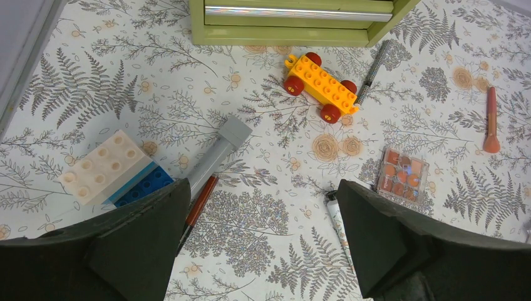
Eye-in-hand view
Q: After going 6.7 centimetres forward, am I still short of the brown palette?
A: yes
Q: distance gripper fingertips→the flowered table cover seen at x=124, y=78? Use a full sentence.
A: The distance from the fingertips to the flowered table cover is 28.5 centimetres.
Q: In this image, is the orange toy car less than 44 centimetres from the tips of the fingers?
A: yes
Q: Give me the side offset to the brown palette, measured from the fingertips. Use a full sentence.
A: The lateral move that lines the hand up with the brown palette is 20.1 centimetres to the right.
